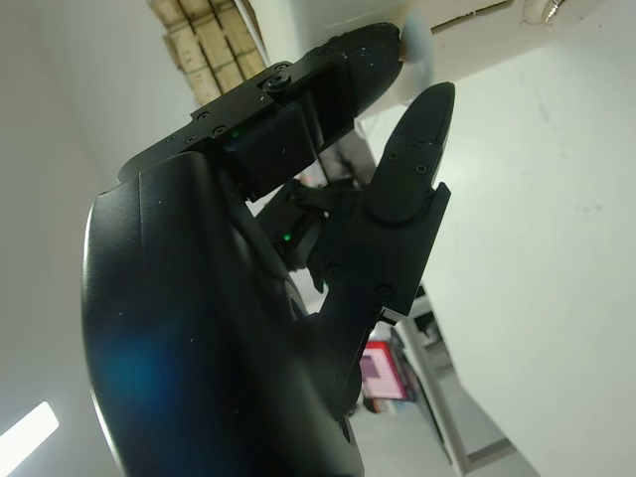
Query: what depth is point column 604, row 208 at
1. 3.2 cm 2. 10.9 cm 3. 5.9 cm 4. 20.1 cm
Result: 4. 20.1 cm
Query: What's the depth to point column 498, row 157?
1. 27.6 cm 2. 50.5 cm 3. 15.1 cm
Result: 1. 27.6 cm
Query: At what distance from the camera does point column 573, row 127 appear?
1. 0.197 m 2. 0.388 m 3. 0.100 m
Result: 1. 0.197 m
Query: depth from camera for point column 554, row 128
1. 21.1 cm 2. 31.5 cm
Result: 1. 21.1 cm
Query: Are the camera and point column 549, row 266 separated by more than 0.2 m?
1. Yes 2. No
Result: 1. Yes
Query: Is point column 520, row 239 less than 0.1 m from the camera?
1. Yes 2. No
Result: 2. No
